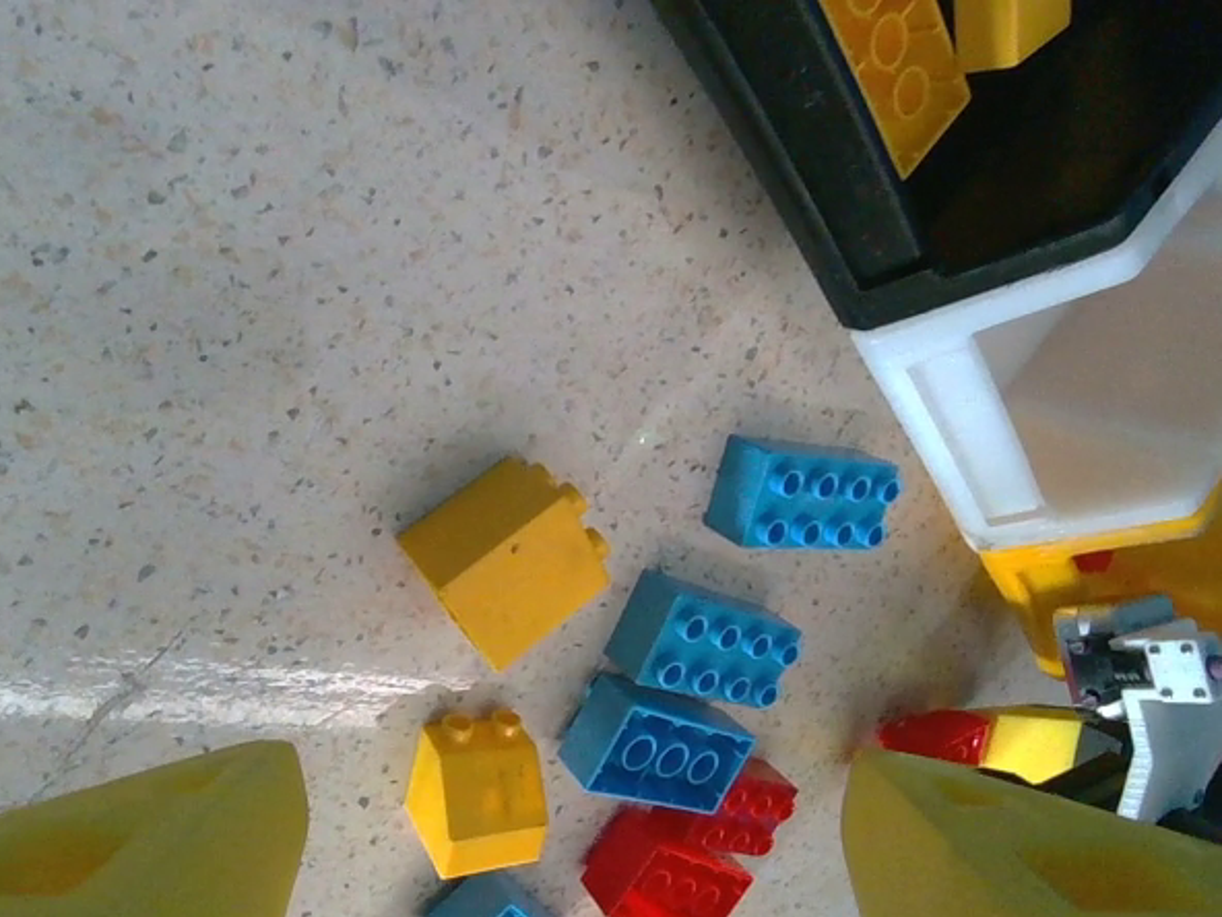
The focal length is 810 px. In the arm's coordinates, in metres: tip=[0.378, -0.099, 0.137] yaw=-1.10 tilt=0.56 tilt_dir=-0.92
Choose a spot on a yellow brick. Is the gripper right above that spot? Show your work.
Yellow brick: pixel (508, 556)
Spot straight below the gripper: (303, 474)
Error right in the picture ≈ 0.039 m
Error up in the picture ≈ -0.019 m
Picture right, in the arm's axes = (cos(yaw), sin(yaw)) = (cos(-1.10), sin(-1.10)) = (0.454, -0.891)
Picture up, in the arm's axes = (-sin(yaw), cos(yaw)) = (0.891, 0.454)
Move = error right × picture right + error up × picture up = 0.039 × (0.454, -0.891) + (-0.019) × (0.891, 0.454) = (0.001, -0.043) m
Goal = tip + move = (0.378, -0.099) + (0.001, -0.043) = (0.379, -0.142) m
Length of the move = √(0.001² + (-0.043)²) = 0.043 m
Lined up (within 0.02 m)? 0.043 ≥ 0.02, so no
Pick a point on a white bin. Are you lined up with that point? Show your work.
White bin: pixel (1053, 397)
Spot straight below the gripper: (303, 474)
Error right in the picture ≈ 0.277 m
Error up in the picture ≈ -0.013 m, ignoring height (the point only appears above the landing spot because of the viewpoint)
Picture right, in the arm's axes = (cos(yaw), sin(yaw)) = (cos(-1.10), sin(-1.10)) = (0.454, -0.891)
Picture up, in the arm's axes = (-sin(yaw), cos(yaw)) = (0.891, 0.454)
Move = error right × picture right + error up × picture up = 0.277 × (0.454, -0.891) + (-0.013) × (0.891, 0.454) = (0.114, -0.253) m
Goal = tip + move = (0.378, -0.099) + (0.114, -0.253) = (0.492, -0.352) m
Length of the move = √(0.114² + (-0.253)²) = 0.277 m
Lined up (within 0.02 m)? 0.277 ≥ 0.02, so no
